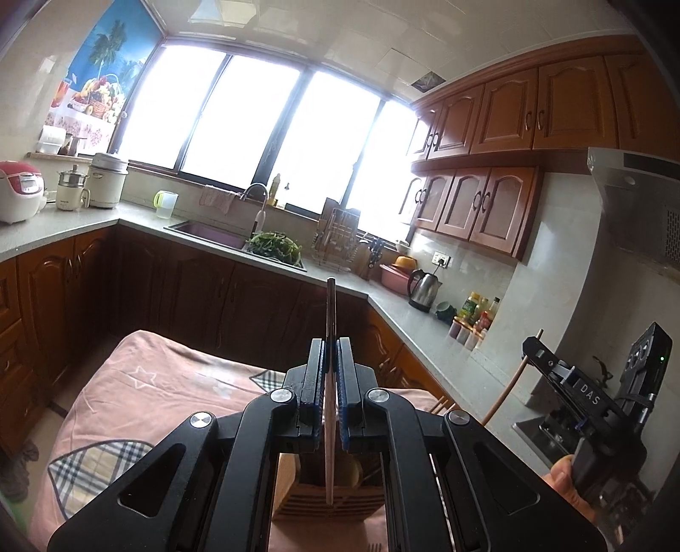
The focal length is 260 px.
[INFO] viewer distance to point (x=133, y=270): 3.6 ft
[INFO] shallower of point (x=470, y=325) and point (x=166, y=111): point (x=470, y=325)
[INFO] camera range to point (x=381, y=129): 6.2 ft
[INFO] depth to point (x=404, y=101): 5.8 ft
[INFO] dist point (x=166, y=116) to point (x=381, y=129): 5.8 ft
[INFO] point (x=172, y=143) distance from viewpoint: 5.2 ft
